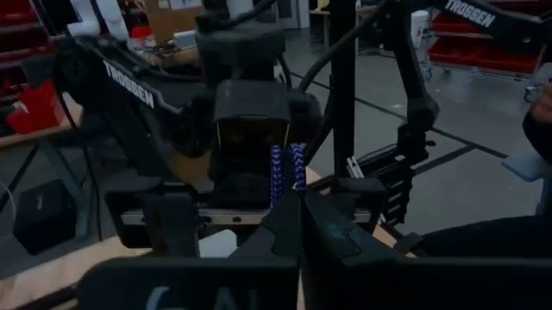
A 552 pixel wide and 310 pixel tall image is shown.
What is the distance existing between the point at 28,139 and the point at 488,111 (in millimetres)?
3766

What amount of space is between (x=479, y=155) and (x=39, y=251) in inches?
129.87

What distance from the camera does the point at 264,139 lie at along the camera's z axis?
17.7 centimetres

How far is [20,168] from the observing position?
2.640 meters

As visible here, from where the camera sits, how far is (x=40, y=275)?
563 millimetres

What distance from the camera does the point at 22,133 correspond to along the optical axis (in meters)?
1.488

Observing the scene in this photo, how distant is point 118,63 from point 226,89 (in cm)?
23.4

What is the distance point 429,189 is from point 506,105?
1739 mm

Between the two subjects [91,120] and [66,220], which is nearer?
[66,220]

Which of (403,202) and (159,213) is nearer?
(159,213)

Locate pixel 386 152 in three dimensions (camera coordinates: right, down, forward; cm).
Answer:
(30.2, -1.3, 77.1)

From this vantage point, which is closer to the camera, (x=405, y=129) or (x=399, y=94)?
(x=405, y=129)

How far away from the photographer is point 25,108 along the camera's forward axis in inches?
58.12

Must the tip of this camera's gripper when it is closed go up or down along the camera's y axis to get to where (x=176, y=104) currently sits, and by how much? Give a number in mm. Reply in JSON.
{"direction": "up", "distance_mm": 73}

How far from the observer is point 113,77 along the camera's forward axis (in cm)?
33.4

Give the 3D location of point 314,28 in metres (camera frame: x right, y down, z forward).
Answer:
(0.765, -2.694, 5.805)

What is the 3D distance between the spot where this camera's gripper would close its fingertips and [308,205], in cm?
2.0

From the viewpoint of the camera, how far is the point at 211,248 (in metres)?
0.531

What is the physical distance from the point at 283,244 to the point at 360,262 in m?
0.017

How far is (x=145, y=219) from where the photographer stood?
16.7 centimetres

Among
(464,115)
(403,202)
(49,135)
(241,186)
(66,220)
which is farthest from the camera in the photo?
(464,115)

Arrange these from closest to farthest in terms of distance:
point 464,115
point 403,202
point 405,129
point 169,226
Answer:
1. point 169,226
2. point 405,129
3. point 403,202
4. point 464,115

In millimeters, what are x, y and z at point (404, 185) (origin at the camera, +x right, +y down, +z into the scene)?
(338, 75, 744)

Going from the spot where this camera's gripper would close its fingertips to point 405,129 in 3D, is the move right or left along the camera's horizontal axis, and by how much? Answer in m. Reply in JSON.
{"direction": "right", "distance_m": 0.319}

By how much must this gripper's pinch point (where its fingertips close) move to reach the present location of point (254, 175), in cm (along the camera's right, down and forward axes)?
(-2.6, -0.7, 8.1)

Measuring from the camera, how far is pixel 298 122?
18.1 cm

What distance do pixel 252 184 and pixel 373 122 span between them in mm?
2924
